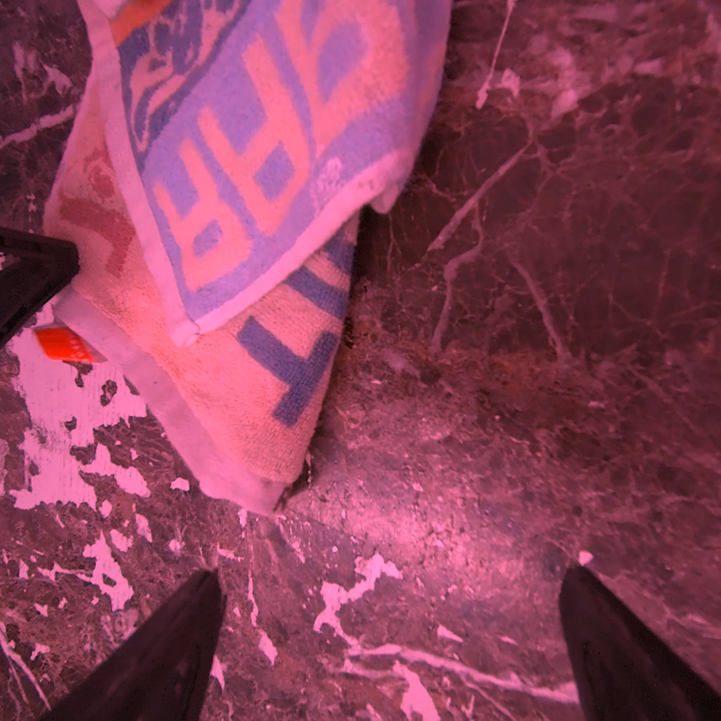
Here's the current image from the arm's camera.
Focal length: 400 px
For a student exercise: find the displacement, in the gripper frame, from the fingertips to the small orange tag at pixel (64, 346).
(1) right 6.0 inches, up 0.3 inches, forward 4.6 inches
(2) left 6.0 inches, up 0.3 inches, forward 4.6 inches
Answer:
(2)
